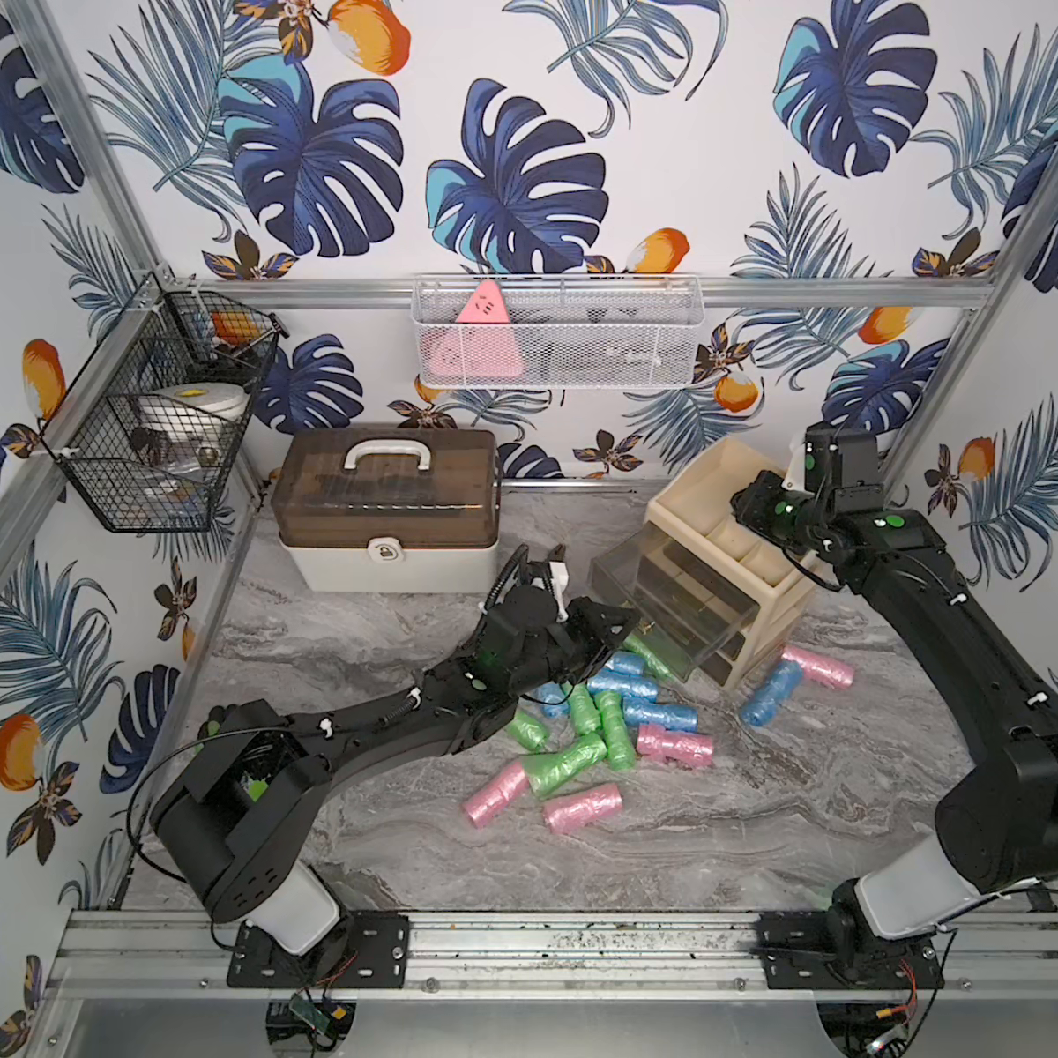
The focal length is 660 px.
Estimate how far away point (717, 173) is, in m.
0.846
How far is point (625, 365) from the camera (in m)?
0.919
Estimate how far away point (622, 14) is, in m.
0.717
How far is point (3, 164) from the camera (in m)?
0.689
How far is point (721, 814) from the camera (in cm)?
86.5
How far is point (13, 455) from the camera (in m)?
0.699
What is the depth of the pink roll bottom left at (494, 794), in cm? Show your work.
Physical size ~ 9.8 cm
Opposite edges: (465, 819), (524, 769)
Apparent size = sqrt((524 - 465)**2 + (819 - 769)**2) = 77 px
Depth = focal length * physical size / apparent size = 660 * 9.8 / 77 = 84.0 cm
